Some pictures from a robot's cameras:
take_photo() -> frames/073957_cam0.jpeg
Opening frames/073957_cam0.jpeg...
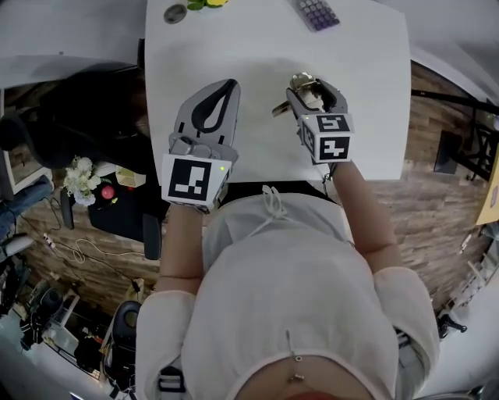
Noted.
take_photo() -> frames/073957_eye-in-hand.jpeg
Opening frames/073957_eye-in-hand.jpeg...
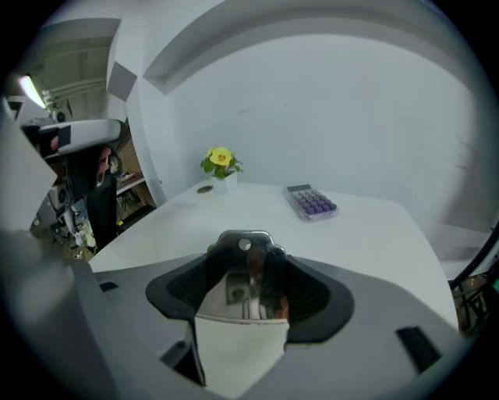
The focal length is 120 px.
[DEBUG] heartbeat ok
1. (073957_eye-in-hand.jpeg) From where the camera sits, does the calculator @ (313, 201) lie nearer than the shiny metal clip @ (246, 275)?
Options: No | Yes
No
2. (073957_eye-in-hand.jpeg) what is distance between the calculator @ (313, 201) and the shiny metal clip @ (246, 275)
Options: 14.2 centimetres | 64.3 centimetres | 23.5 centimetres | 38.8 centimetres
23.5 centimetres
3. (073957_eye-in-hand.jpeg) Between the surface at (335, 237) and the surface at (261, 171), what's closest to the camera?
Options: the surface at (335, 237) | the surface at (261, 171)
the surface at (335, 237)
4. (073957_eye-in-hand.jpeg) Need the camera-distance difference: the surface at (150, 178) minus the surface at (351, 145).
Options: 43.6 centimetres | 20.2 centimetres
43.6 centimetres
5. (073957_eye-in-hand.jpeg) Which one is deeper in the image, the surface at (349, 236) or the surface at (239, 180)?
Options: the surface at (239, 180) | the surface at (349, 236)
the surface at (239, 180)
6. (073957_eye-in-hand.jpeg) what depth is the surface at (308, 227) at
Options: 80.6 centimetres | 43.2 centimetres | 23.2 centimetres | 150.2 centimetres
23.2 centimetres
